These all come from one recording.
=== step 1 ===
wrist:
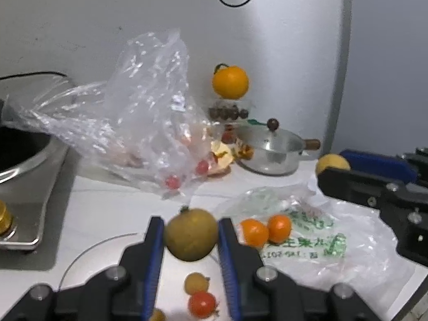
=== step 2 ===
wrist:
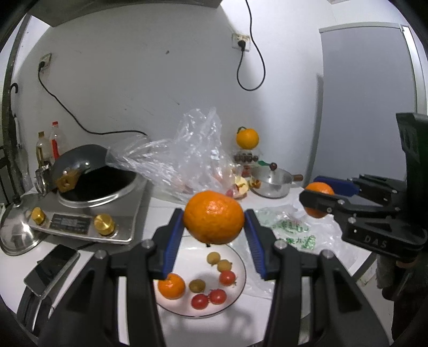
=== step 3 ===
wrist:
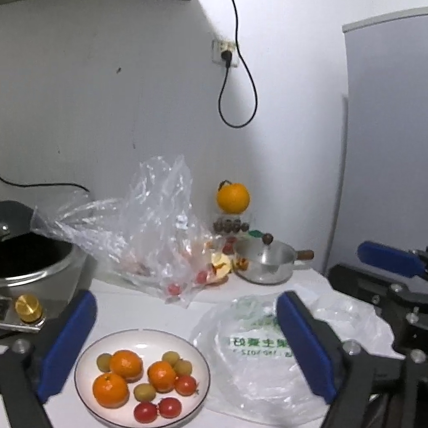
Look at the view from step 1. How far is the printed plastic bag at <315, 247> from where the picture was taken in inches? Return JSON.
{"estimate_in": 12.7}
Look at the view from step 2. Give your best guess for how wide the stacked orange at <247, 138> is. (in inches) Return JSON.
{"estimate_in": 3.8}
